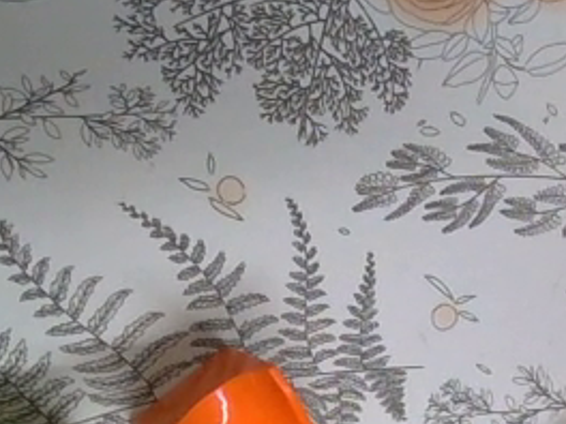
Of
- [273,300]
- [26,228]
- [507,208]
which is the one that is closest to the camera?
[26,228]

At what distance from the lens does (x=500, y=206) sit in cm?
25.0

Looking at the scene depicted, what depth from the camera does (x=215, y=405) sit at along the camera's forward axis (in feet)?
0.617

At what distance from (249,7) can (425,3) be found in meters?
0.053

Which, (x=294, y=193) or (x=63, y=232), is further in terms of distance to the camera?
(x=294, y=193)

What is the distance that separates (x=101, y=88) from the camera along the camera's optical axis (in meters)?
0.211

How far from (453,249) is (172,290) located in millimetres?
84

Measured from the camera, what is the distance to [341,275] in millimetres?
231

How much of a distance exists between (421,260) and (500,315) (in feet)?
0.108

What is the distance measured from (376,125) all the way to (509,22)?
0.056m

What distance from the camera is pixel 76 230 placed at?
20.8 cm

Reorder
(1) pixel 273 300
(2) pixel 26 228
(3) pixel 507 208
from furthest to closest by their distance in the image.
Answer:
(3) pixel 507 208 > (1) pixel 273 300 > (2) pixel 26 228

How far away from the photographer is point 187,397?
0.644 feet

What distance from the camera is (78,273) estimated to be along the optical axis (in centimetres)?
20.7

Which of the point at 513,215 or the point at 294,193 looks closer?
the point at 294,193

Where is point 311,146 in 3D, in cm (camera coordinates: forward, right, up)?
(22.9, 0.8, 1.7)

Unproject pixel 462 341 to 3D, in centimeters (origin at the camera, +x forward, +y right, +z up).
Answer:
(24.3, 5.3, -3.9)

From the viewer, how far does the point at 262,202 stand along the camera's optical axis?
0.224m

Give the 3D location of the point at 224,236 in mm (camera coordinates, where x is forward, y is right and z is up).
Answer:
(220, -15, -7)

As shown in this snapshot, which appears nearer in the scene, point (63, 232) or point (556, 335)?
point (63, 232)

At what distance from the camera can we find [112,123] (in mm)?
211

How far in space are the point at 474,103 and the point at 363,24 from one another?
0.041 m
